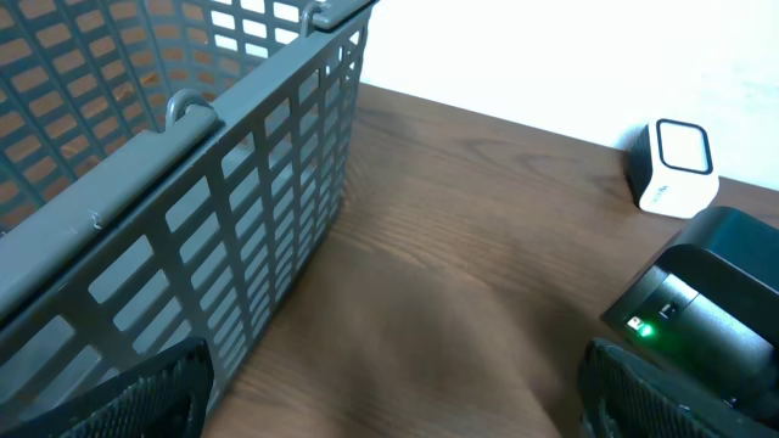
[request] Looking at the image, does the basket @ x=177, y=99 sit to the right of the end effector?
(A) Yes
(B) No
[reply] (B) No
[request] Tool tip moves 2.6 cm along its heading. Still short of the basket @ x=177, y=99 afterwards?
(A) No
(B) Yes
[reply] (B) Yes
